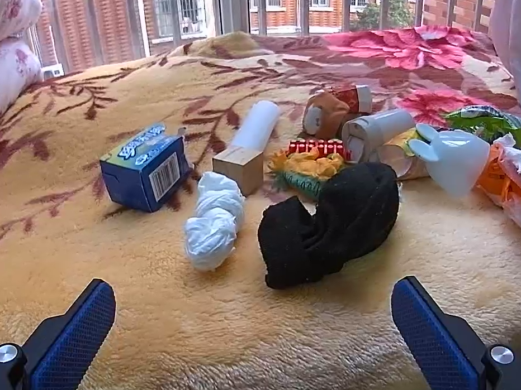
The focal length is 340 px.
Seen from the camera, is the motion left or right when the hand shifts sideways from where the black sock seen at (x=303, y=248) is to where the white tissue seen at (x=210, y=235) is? left
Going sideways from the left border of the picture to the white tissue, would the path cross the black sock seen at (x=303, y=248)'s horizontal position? no
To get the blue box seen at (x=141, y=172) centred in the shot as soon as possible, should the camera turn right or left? left
